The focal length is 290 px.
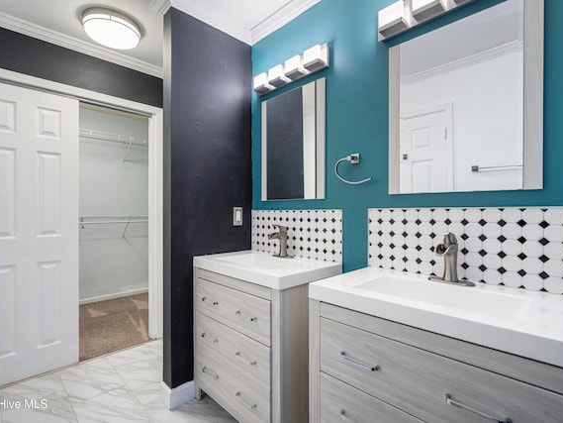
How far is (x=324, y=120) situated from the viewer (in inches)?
67.8

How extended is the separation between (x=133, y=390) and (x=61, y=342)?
770 mm

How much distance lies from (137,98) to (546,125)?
2839 mm

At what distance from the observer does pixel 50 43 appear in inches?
84.2

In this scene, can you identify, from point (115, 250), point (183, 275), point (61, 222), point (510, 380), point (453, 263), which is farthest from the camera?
point (115, 250)

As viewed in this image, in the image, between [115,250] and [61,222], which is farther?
[115,250]

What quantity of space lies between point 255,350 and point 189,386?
764mm

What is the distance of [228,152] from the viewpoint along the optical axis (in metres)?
2.06

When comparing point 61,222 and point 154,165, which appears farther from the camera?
point 154,165

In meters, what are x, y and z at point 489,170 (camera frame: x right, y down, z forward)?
(0.82, -0.16, 1.15)

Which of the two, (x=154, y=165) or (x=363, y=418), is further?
(x=154, y=165)

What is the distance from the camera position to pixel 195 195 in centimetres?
188

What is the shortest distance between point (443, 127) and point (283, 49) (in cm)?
124

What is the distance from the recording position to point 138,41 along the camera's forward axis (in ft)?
6.84

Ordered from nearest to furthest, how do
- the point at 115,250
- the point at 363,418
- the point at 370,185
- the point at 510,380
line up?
the point at 510,380, the point at 363,418, the point at 370,185, the point at 115,250

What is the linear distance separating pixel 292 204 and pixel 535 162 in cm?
122

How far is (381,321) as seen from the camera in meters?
0.94

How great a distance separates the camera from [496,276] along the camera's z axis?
3.73ft

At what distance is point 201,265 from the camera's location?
1.77 m

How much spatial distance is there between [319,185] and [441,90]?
30.2 inches

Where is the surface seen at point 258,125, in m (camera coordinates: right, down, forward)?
(-0.17, -0.65, 2.15)

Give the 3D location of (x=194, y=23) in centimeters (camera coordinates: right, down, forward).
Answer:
(-58, -124, 188)

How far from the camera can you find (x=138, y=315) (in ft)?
10.6
